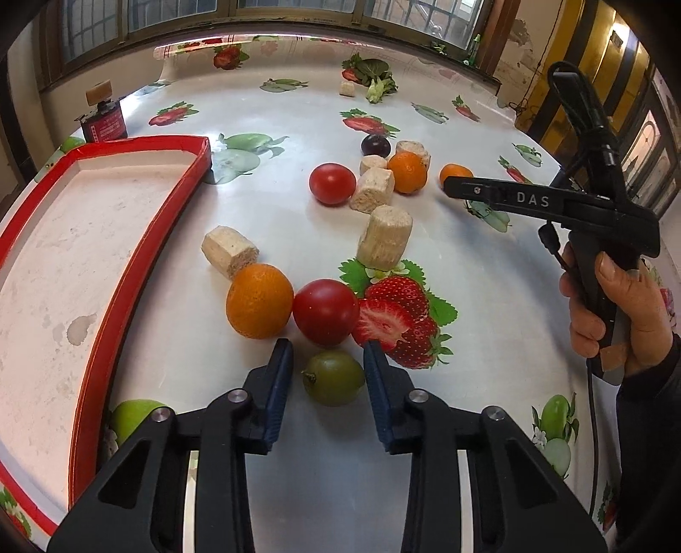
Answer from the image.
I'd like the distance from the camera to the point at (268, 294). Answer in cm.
11.2

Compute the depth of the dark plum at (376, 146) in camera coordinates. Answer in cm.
22.3

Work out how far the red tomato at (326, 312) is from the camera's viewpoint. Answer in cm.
11.6

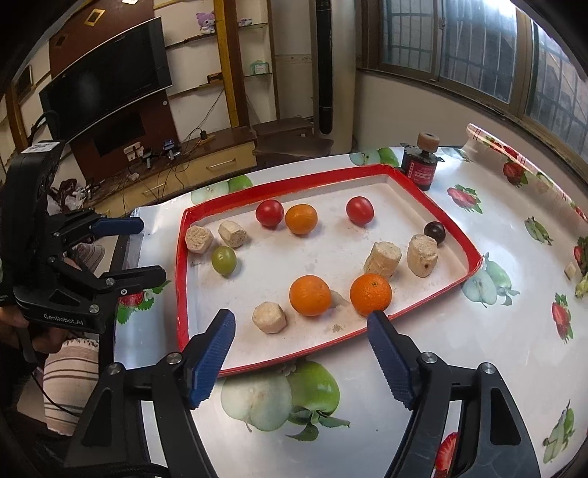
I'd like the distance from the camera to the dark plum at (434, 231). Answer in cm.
22.7

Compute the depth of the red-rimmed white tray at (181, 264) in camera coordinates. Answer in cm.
20.5

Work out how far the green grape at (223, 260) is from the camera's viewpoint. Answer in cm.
21.1

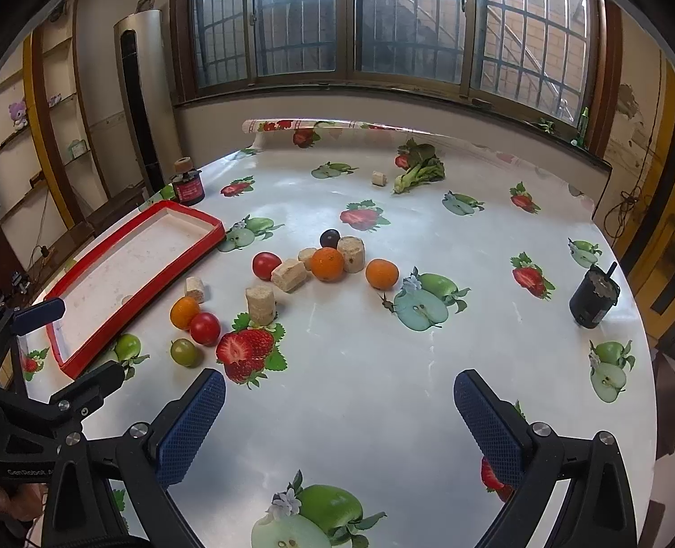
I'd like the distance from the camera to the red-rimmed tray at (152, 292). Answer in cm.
28.2

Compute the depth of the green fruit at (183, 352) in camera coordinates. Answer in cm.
22.2

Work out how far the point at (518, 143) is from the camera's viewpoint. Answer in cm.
94.4

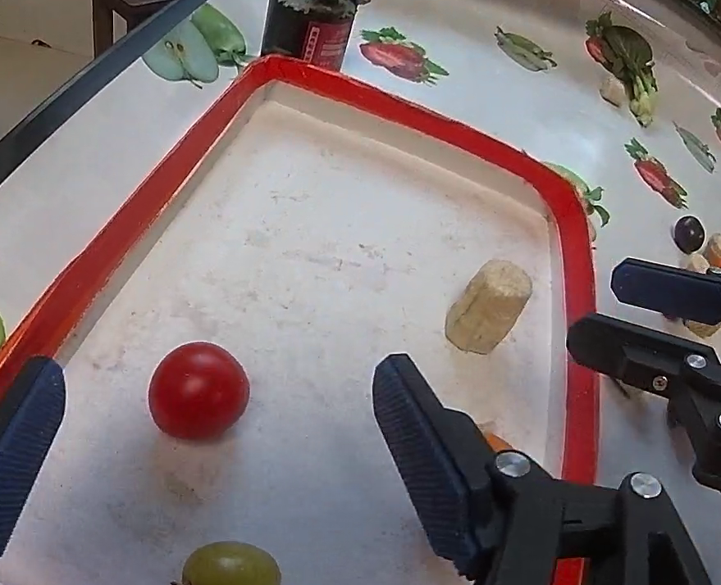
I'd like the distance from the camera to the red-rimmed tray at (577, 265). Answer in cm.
25.7

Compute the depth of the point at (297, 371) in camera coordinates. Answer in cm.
19.1

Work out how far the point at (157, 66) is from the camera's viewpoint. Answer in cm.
25.1

